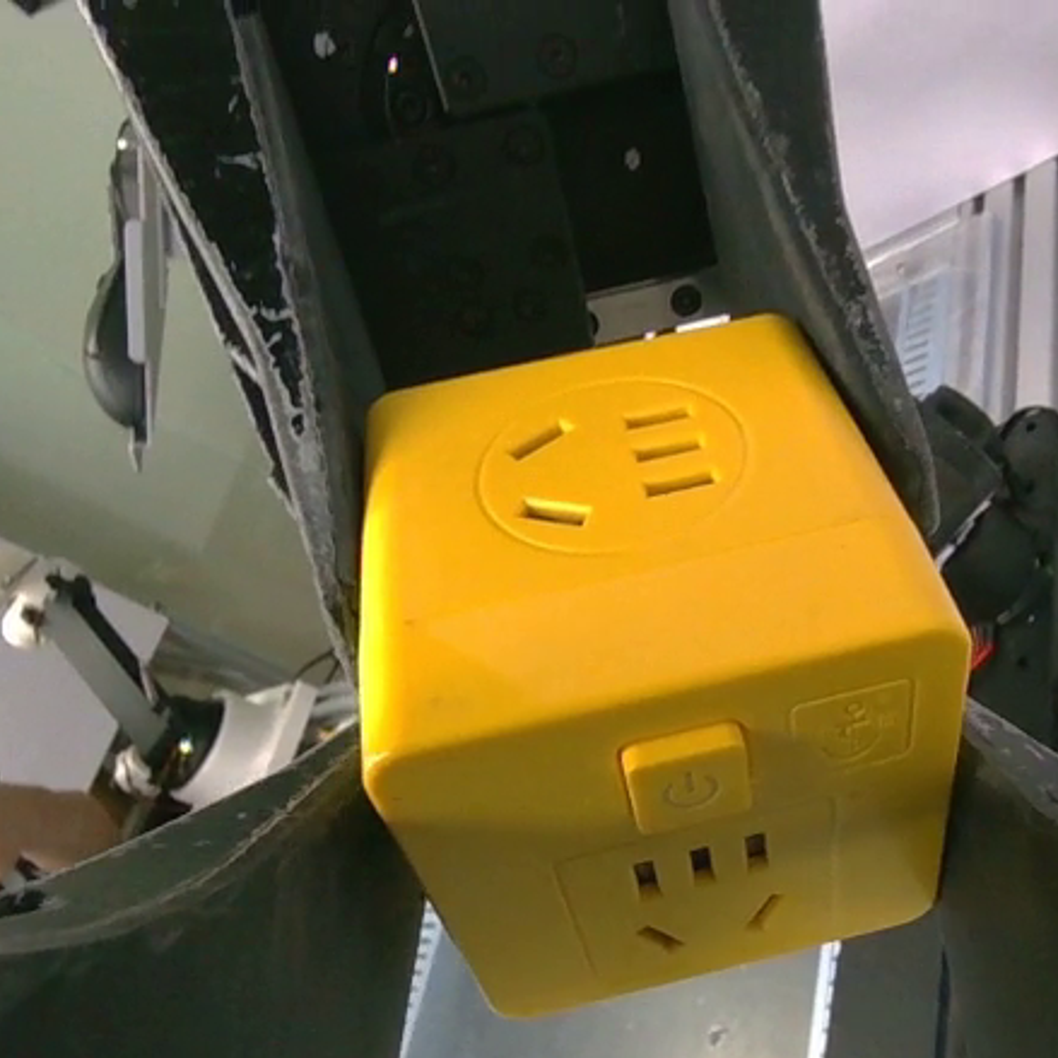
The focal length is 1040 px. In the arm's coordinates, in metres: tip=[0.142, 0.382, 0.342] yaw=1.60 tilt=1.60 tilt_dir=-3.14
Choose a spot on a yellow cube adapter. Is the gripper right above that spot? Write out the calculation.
Yellow cube adapter: pixel (668, 639)
Going straight down, the gripper lands at: (677, 701)
Offset right in the image: about 0.028 m
Offset up in the image: about -0.024 m, ignoring height (the point only appears above the landing spot because of the viewpoint)
Image right, in the arm's axes = (cos(yaw), sin(yaw)) = (cos(1.60), sin(1.60)) = (-0.029, 1.000)
Image up, in the arm's axes = (-sin(yaw), cos(yaw)) = (-1.000, -0.029)
Move = offset right * image right + offset up * image up = 0.028 * (-0.029, 1.000) + (-0.024) * (-1.000, -0.029) = (0.023, 0.029) m
Target = tip + move = (0.142, 0.382) + (0.023, 0.029) = (0.165, 0.411) m
Length of the move = sqrt(0.023^2 + 0.029^2) = 0.037 m
Lined up (within 0.02 m)? 0.037 >= 0.02, so no
